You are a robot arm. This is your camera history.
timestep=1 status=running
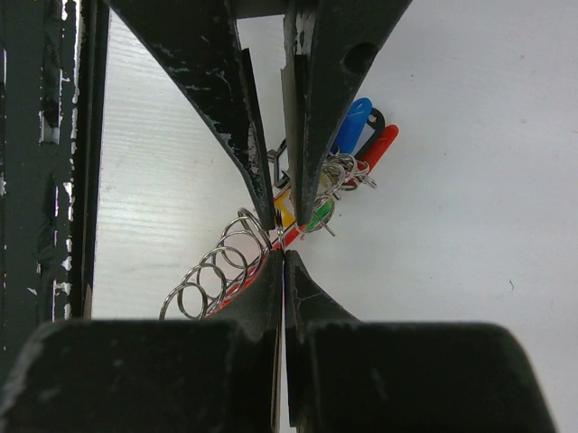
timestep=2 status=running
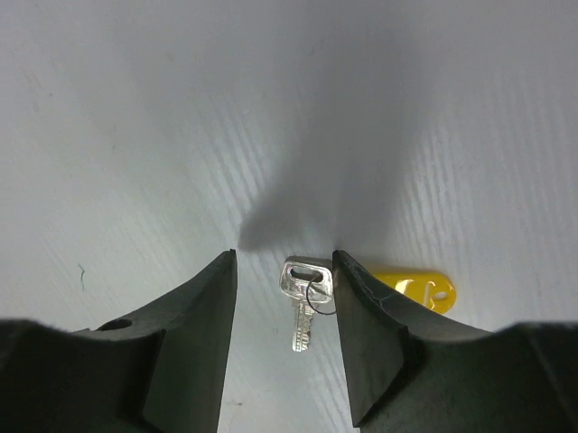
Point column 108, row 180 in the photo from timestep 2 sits 15.9 centimetres from the camera.
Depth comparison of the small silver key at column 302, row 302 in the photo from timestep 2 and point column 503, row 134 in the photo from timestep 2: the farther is the small silver key at column 302, row 302 in the photo from timestep 2.
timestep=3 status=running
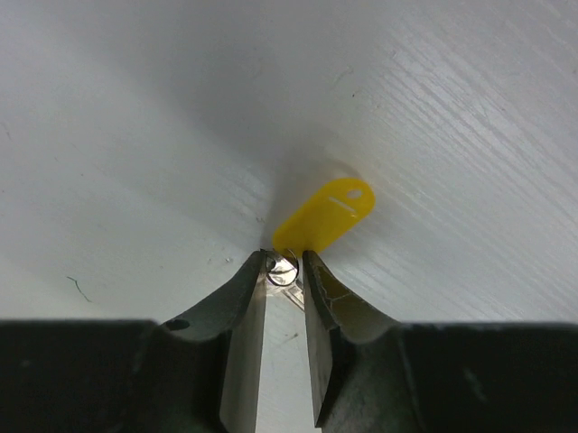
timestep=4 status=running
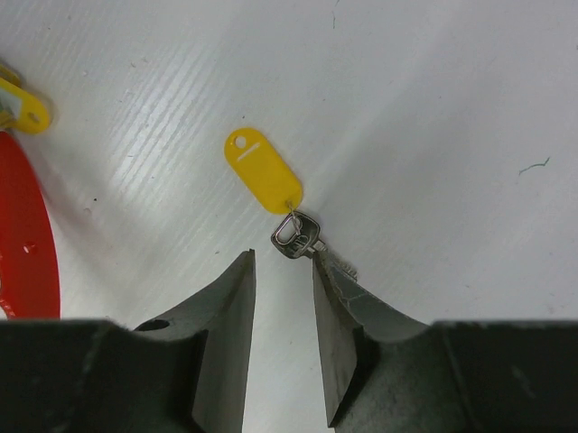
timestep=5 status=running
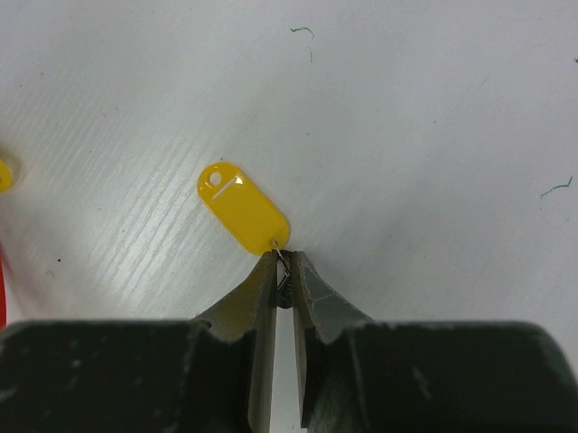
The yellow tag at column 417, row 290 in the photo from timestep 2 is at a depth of 14.5 centimetres.
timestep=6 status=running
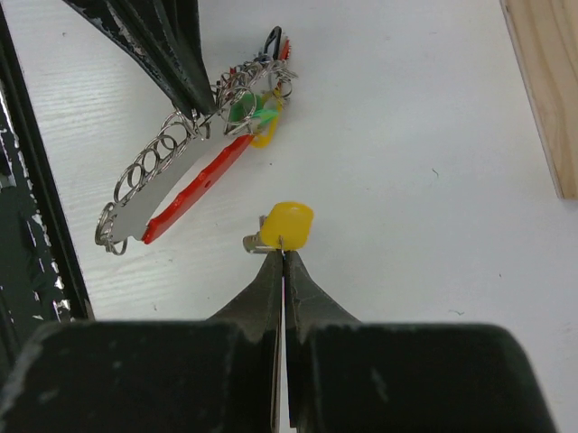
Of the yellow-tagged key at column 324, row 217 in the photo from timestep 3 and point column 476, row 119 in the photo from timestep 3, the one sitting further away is the yellow-tagged key at column 324, row 217 in the photo from timestep 3.
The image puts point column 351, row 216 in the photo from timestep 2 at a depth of 14.4 centimetres.
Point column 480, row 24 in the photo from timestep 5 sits 16.0 centimetres from the camera.
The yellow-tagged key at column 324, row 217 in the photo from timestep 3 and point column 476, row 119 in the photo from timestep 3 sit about 6.5 centimetres from each other.
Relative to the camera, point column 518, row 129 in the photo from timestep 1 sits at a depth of 24.9 centimetres.
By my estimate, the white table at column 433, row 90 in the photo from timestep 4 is 17.3 centimetres from the camera.
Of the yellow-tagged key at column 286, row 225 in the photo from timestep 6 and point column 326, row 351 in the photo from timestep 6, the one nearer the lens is point column 326, row 351 in the photo from timestep 6.
